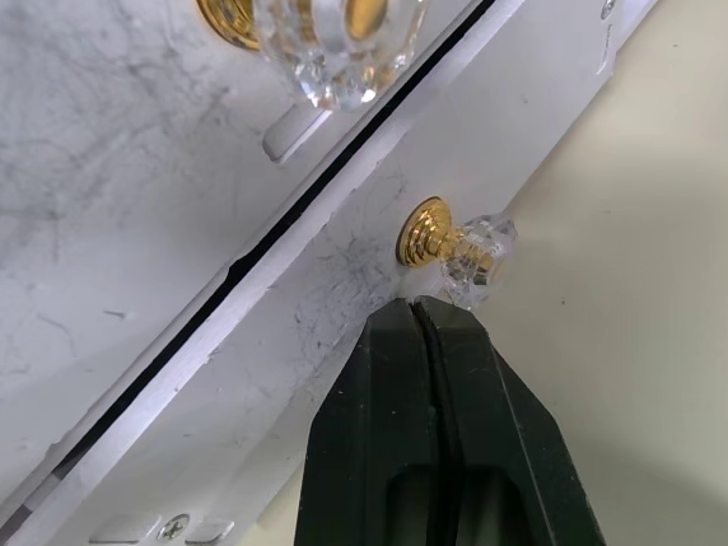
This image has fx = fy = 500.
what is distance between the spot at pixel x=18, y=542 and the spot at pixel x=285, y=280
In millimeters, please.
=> About 51 mm
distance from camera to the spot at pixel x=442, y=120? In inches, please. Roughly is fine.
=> About 3 in
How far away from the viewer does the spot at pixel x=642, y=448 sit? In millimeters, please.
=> About 102 mm
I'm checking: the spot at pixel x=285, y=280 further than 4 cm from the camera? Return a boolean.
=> True
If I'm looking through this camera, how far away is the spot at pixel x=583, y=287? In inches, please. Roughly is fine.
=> About 5 in
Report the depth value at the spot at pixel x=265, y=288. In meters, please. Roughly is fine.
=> About 0.07 m
